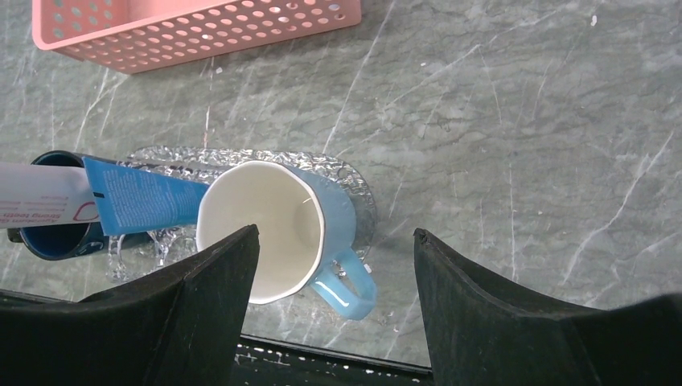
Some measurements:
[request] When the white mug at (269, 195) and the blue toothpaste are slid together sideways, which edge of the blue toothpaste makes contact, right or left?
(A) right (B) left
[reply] (A)
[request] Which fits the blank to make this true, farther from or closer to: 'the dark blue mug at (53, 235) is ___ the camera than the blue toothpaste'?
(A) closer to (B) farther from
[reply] (B)
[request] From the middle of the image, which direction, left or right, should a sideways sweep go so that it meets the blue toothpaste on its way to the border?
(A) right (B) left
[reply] (B)
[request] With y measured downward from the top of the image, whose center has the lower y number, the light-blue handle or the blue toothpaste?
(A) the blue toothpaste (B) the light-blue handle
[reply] (A)
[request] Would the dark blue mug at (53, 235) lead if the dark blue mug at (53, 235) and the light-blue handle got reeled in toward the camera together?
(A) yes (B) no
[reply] (B)
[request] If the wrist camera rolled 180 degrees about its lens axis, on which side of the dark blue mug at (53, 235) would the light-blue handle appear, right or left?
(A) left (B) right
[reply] (A)
